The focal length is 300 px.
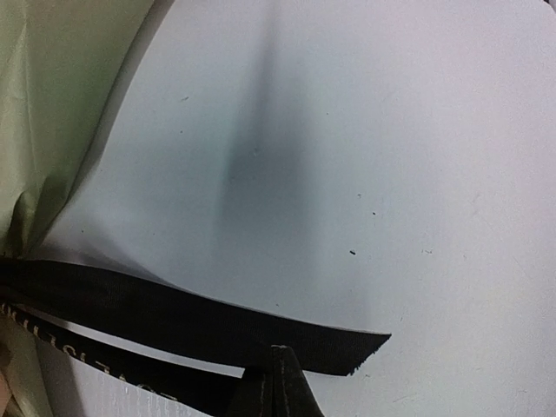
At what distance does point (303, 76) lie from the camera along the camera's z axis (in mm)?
184

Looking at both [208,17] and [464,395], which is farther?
[208,17]

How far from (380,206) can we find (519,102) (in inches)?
7.28

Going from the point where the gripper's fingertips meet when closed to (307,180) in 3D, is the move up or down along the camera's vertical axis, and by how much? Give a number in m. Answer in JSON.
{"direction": "up", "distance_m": 0.067}

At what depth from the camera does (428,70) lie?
0.191 meters

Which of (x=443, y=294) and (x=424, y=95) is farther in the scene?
(x=424, y=95)

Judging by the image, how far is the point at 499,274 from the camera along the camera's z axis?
0.506 feet

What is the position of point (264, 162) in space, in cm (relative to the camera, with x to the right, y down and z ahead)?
(-0.4, -2.7, 16.8)

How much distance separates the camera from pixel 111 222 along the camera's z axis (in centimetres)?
15.6

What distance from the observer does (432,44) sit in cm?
19.9

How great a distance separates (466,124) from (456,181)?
5.0cm

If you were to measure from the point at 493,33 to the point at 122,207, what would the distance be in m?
0.367

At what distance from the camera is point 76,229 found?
0.154 meters

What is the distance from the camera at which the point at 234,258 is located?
0.505ft

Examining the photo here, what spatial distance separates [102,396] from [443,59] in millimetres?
338

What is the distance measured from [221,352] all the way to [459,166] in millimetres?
184

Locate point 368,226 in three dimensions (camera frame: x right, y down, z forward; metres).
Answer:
(0.054, 0.010, 0.160)

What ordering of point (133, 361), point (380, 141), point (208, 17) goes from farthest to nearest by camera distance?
point (208, 17) > point (380, 141) > point (133, 361)

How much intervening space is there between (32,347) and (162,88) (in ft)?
0.620

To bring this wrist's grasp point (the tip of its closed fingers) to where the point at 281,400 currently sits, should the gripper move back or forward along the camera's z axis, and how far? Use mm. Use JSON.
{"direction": "back", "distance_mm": 29}

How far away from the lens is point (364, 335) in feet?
0.477

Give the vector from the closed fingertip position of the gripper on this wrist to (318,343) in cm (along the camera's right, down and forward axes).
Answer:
(2.2, 1.9, 5.0)

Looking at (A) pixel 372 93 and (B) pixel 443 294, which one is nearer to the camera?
(B) pixel 443 294

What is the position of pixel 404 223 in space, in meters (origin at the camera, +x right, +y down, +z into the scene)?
(0.076, 0.008, 0.161)

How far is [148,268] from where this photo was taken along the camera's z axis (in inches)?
5.94

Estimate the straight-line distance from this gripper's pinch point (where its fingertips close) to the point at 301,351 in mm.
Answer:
55

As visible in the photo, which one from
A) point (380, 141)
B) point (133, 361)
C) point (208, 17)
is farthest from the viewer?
point (208, 17)
